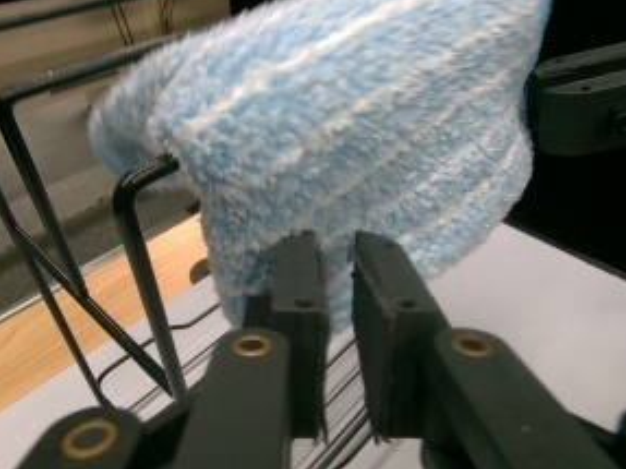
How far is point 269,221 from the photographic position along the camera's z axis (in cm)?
9.7

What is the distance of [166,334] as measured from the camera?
112 mm

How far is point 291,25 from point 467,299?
363mm

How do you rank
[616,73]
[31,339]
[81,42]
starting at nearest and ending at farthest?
1. [616,73]
2. [31,339]
3. [81,42]

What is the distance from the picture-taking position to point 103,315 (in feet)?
0.50

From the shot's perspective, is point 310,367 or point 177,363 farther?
point 177,363

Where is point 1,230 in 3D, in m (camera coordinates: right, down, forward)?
(-0.911, -0.013, 1.326)

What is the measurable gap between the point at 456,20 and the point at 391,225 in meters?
0.06

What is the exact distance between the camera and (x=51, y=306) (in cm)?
20.7

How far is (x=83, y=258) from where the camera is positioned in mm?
1264

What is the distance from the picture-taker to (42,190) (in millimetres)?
127

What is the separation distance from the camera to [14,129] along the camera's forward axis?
113mm

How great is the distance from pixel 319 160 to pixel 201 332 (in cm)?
29.7

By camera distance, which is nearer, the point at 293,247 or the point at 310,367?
the point at 310,367

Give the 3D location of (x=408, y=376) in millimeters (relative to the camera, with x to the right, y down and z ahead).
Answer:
(15, 23, 75)

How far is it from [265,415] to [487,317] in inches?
15.56

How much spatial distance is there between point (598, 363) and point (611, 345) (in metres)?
0.03

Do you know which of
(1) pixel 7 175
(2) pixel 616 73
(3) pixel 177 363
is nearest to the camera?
(3) pixel 177 363

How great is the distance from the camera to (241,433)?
0.174 ft

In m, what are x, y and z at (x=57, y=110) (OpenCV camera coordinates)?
(-1.040, -0.506, 1.875)

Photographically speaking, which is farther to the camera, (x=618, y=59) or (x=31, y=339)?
(x=31, y=339)

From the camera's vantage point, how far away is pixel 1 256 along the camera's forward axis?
4.110 feet
